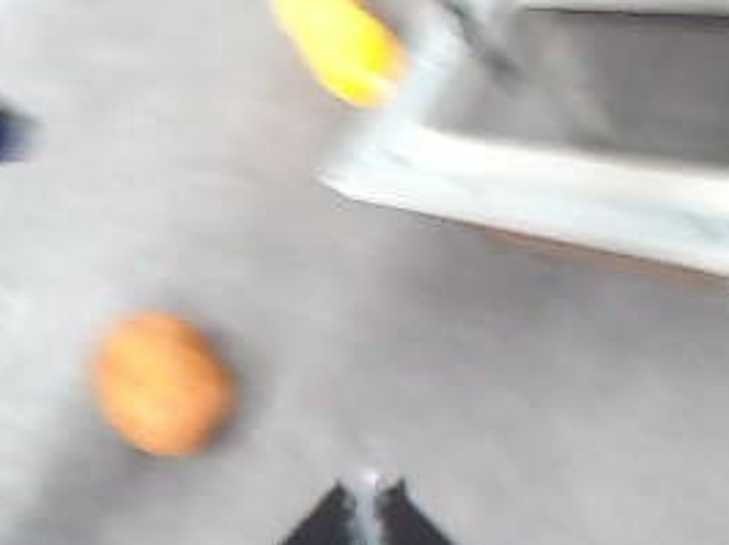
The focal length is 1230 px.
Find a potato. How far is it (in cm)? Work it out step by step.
Location: (165, 384)
Opposite edges: (108, 330), (214, 436)
Apparent size = √((214 − 108)² + (436 − 330)²) = 150 px
True size ≈ 7.7 cm
Depth = focal length × true size ÷ apparent size = 1230 × 7.7 ÷ 150 = 63.1 cm
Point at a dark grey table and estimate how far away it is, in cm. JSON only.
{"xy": [656, 445], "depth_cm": 50.2}
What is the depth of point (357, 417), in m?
0.59
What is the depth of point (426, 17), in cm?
71.2
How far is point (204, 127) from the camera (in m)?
0.77
